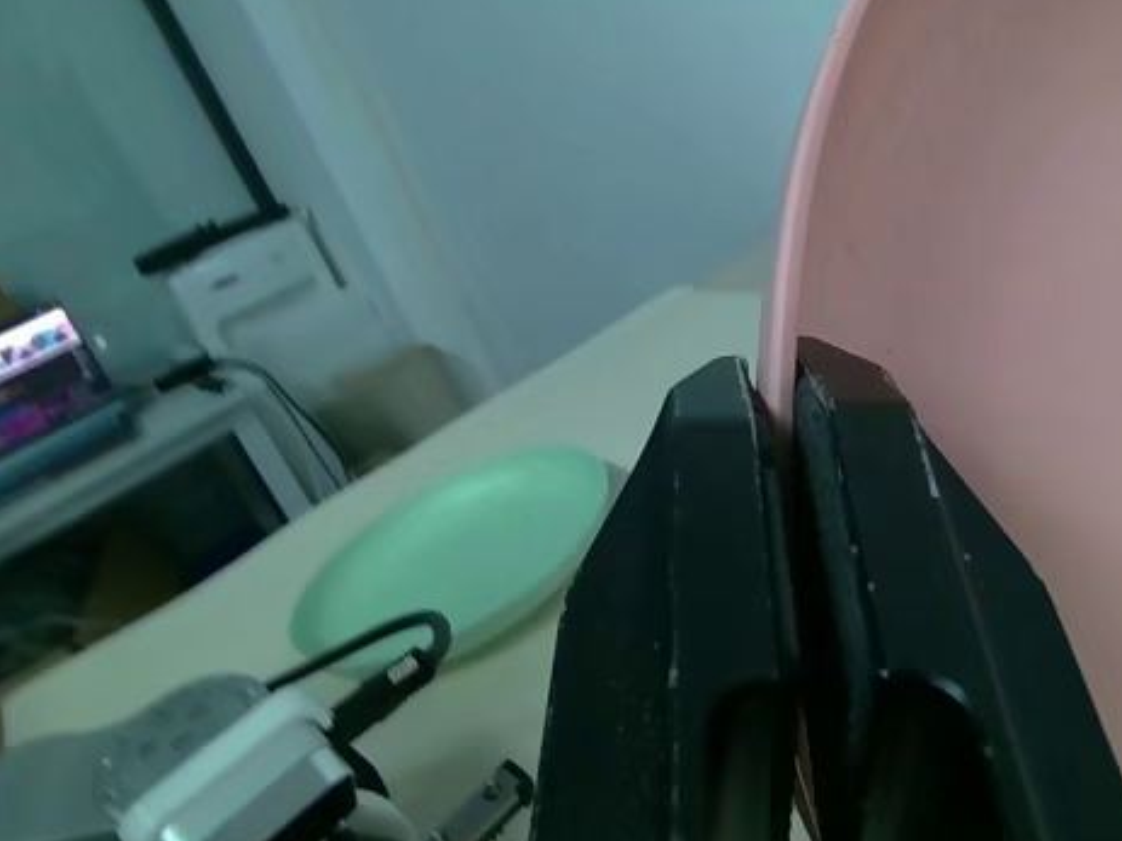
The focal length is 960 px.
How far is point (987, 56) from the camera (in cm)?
12.0
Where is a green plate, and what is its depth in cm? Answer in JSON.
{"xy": [517, 500], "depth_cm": 62.3}
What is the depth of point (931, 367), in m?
0.11
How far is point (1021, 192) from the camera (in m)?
0.12
